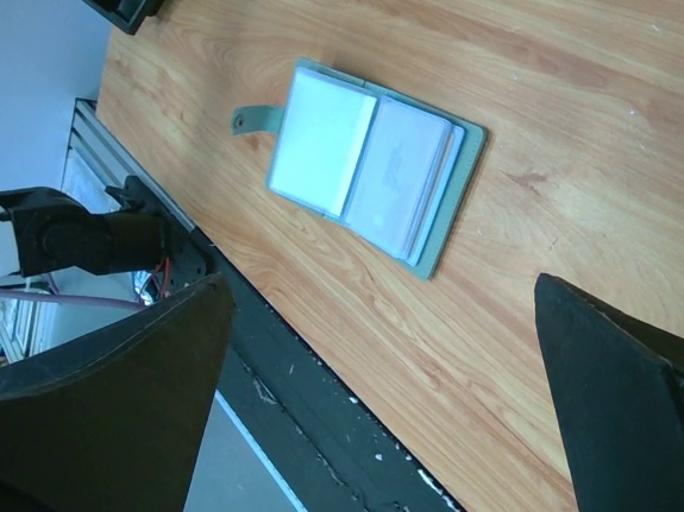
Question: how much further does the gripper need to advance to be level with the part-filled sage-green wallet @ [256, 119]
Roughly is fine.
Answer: 22 centimetres

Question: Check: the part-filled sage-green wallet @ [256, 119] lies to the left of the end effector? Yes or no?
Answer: yes

